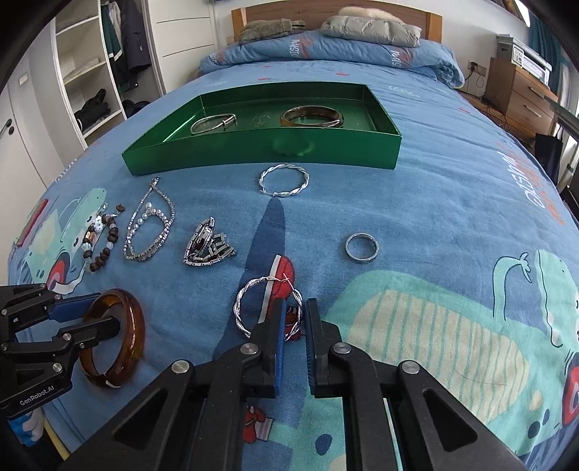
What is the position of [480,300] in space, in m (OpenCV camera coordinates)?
(0.117, 0.034, 0.102)

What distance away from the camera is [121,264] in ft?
0.47

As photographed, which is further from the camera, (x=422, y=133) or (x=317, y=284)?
(x=422, y=133)

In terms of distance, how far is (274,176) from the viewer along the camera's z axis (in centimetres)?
17.6

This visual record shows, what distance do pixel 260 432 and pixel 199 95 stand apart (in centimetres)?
46.4

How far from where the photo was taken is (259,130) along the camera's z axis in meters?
0.17

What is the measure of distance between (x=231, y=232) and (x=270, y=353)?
0.302ft

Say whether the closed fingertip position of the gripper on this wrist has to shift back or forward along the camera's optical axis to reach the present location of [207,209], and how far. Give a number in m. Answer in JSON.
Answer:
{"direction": "forward", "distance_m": 0.032}

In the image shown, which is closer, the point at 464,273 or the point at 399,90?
the point at 464,273

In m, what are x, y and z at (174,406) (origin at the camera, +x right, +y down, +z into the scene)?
(-0.034, 0.046, 0.045)

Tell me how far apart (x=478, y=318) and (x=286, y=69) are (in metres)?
0.90

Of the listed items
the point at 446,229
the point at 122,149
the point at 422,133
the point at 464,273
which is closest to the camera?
the point at 464,273

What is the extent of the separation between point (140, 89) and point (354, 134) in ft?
5.81

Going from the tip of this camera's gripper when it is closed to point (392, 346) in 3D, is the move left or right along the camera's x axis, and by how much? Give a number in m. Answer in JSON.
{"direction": "right", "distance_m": 0.049}

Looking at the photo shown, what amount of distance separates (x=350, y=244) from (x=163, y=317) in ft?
0.41

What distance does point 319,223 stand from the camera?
5.69 inches

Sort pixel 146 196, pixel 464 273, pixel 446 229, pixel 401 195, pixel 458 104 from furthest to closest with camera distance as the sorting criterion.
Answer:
pixel 458 104 → pixel 146 196 → pixel 401 195 → pixel 446 229 → pixel 464 273

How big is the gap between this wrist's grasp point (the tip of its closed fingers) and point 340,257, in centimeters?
4.0

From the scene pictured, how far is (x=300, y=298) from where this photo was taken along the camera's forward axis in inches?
4.63

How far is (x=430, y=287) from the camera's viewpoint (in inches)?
4.43

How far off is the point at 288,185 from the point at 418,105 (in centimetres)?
39.7

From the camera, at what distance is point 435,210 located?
148mm

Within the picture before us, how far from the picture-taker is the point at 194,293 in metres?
0.12

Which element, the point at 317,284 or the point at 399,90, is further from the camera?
the point at 399,90

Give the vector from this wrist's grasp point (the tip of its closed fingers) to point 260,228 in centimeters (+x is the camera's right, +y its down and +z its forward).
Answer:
(-2.4, -4.9, 1.6)

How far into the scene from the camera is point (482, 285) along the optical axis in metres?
0.11

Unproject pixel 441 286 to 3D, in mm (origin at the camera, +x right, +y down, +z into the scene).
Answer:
(88, 24, 112)
